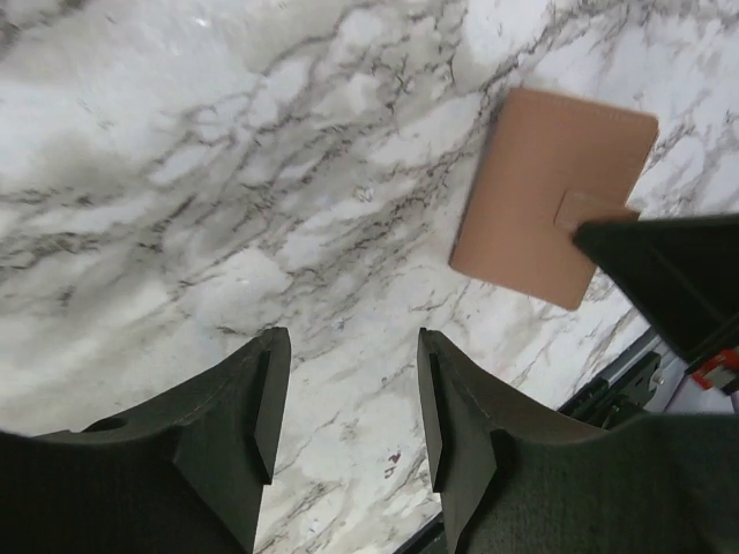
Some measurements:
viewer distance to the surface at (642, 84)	327 millimeters.
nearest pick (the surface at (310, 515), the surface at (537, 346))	The surface at (310, 515).
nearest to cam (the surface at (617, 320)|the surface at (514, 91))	The surface at (514, 91).
